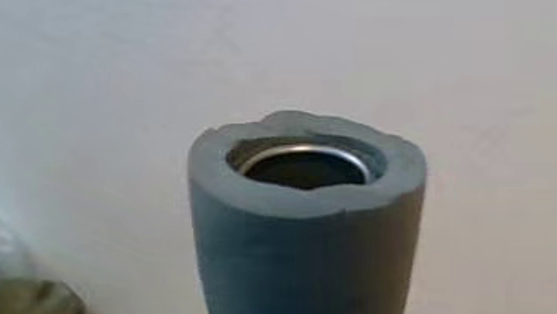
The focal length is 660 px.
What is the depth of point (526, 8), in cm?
39.6
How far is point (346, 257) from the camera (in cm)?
6.5
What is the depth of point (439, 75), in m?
0.447
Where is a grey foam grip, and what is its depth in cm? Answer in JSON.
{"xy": [304, 269], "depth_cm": 6.6}
